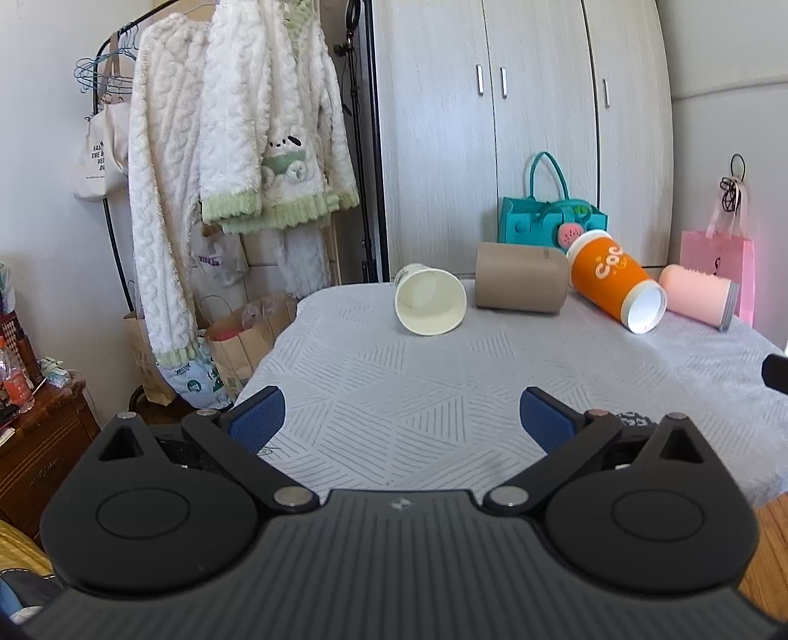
If the white paper cup at (431, 301) and the orange cup at (606, 274) were packed into a tray keeping their left-to-right order from the photo, which end would the white paper cup at (431, 301) go in, right or left?
Answer: Left.
From the camera's view, which side of the white paper cup at (431, 301) faces away from the orange cup at (606, 274), left or right, so a sideways reach there won't hit the orange cup at (606, 274)?
Answer: Left.
